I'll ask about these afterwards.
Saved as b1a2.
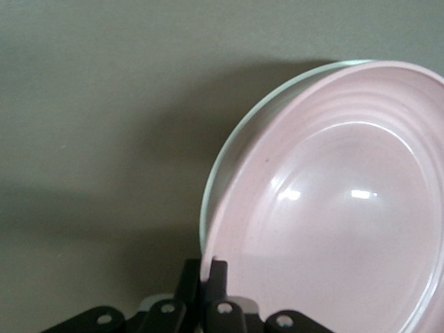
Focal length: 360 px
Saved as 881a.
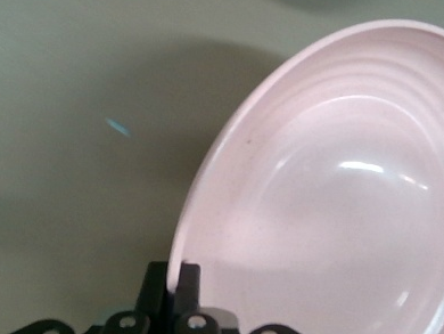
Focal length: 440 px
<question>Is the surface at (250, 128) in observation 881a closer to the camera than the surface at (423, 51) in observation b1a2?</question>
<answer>Yes</answer>
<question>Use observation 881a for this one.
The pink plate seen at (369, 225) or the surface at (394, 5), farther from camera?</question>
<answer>The surface at (394, 5)</answer>
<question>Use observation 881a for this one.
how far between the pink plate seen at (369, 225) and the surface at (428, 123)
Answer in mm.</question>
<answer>51 mm</answer>
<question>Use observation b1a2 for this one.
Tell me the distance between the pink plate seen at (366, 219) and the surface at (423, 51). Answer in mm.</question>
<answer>119 mm</answer>
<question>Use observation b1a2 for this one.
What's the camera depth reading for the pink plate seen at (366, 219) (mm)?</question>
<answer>209 mm</answer>
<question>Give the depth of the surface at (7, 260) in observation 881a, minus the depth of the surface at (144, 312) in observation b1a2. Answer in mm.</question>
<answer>130 mm</answer>
